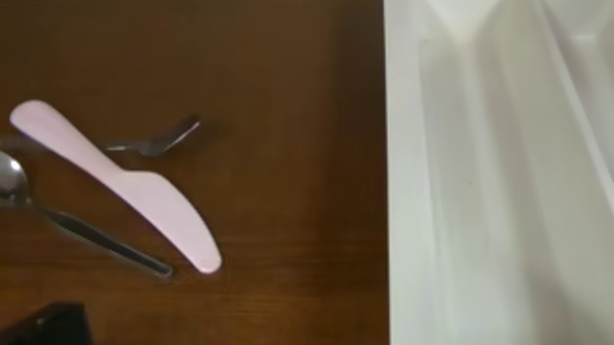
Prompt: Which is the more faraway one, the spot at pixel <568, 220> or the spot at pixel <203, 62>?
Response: the spot at pixel <203, 62>

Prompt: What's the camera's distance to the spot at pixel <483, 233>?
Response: 0.303m

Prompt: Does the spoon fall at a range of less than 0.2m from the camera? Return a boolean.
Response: false

